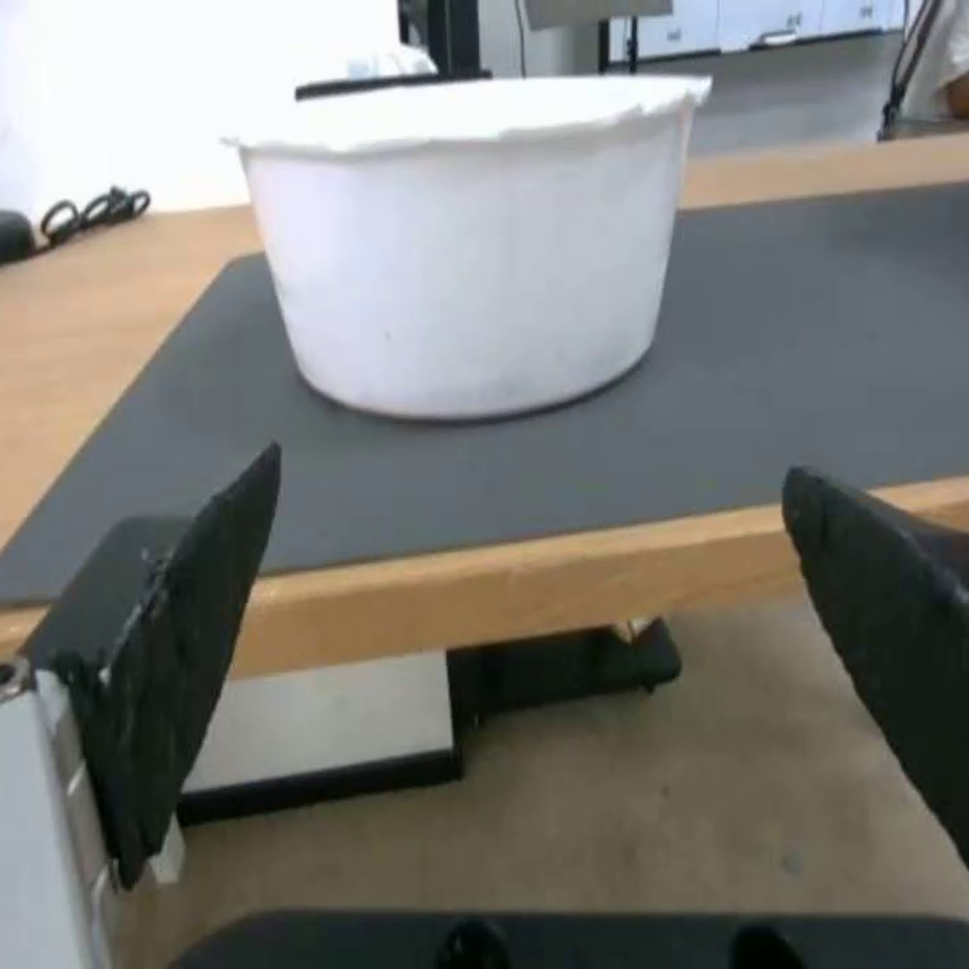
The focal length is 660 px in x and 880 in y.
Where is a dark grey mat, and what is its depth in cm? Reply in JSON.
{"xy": [857, 325], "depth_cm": 35.1}
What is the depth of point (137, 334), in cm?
42.4
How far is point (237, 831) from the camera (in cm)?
110.7
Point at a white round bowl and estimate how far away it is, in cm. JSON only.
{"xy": [467, 244], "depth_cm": 24.9}
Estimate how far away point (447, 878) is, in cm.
101.2
